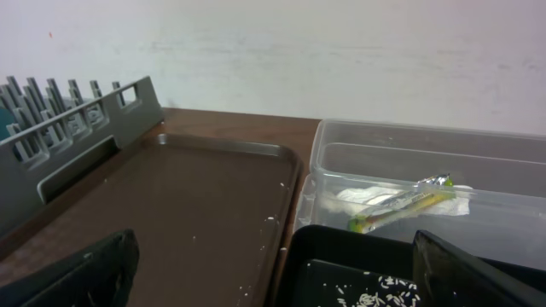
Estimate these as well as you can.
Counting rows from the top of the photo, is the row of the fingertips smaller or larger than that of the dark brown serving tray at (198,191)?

larger

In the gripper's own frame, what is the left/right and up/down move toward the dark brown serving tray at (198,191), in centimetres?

10.4 centimeters left and 14.2 centimeters down

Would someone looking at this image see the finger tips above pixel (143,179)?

no

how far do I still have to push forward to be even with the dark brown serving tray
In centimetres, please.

26.1 centimeters

